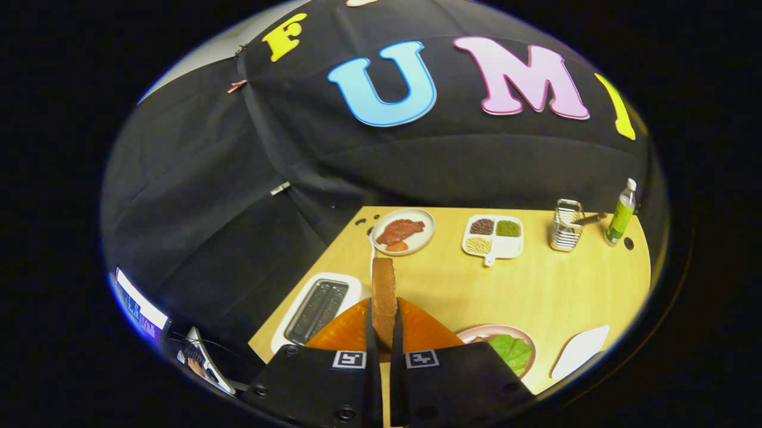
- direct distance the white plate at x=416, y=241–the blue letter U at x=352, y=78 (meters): 0.652
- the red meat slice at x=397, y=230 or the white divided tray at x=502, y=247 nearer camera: white divided tray
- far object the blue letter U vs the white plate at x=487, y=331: blue letter U
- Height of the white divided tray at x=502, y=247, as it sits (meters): 0.021
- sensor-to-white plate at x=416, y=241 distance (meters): 0.581
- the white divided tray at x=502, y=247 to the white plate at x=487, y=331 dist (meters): 0.254
